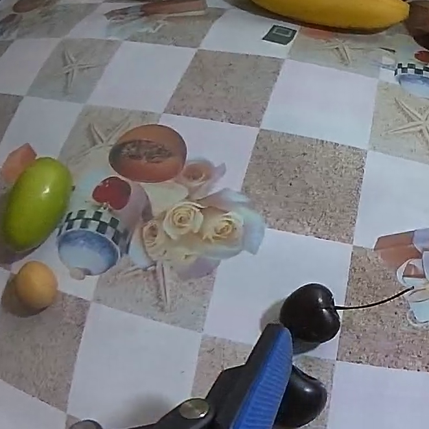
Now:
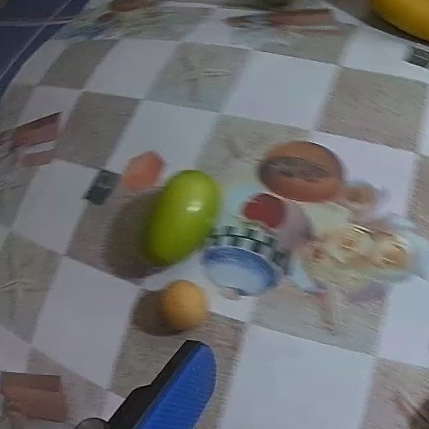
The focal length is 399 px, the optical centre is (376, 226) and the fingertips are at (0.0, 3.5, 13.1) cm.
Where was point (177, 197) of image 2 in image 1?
[27, 184]
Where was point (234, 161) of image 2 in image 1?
[91, 148]
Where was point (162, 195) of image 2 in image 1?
[18, 183]
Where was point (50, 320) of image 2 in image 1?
out of view
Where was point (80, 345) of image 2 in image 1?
out of view
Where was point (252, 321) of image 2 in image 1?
[94, 299]
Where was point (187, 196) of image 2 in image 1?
[37, 182]
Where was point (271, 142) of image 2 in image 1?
[125, 128]
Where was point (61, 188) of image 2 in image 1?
out of view
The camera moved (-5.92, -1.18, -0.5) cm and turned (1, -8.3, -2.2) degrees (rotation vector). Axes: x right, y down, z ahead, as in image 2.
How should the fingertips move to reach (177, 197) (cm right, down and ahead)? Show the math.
Match in image 1: (27, 184)
Lens distortion: too large to triangulate
Estimated depth: about 17.8 cm
Right of the camera: about -9.8 cm
Down from the camera: about -1.4 cm
From the fingertips = (right, down, depth) - fingertips = (-9.8, -1.4, 17.8) - (0.0, 3.5, 13.1) = (-9.8, -4.9, 4.7) cm
Would the fingertips close on that exact spot? no
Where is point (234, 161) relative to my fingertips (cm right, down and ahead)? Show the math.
Match in image 1: (91, 148)
Lens distortion: too large to triangulate
Estimated depth: about 22.8 cm
Right of the camera: about -8.6 cm
Down from the camera: about -4.0 cm
From the fingertips = (right, down, depth) - fingertips = (-8.6, -4.0, 22.8) - (0.0, 3.5, 13.1) = (-8.6, -7.5, 9.7) cm
Would the fingertips close on that exact spot? no
